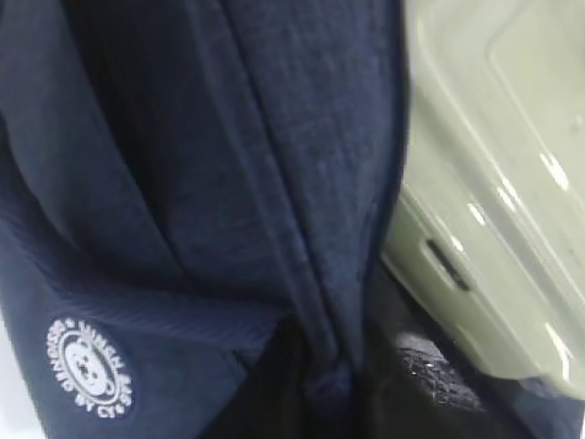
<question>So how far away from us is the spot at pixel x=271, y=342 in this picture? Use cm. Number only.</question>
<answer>10.6</answer>
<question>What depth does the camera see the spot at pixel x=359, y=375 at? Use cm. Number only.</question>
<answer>9.5</answer>
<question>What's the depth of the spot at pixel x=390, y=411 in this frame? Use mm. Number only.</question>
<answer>85</answer>
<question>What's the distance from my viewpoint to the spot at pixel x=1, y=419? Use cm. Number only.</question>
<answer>28.6</answer>
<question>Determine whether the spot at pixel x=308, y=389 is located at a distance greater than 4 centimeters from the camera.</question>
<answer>yes</answer>
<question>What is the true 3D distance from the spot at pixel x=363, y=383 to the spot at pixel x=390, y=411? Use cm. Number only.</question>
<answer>1.1</answer>
